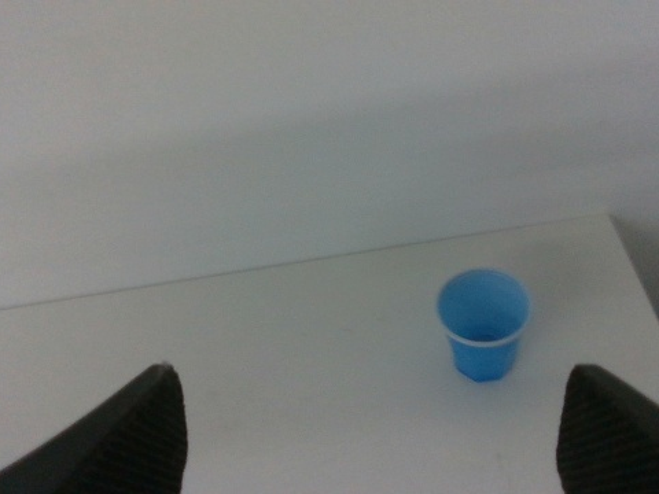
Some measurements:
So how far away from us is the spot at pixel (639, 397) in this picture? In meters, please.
0.101
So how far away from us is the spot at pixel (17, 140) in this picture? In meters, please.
0.496
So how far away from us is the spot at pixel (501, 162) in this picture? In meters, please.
0.545
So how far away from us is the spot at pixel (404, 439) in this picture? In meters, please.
0.486
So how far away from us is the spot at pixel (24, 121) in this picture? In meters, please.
0.483
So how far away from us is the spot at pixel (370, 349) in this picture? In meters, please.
0.546
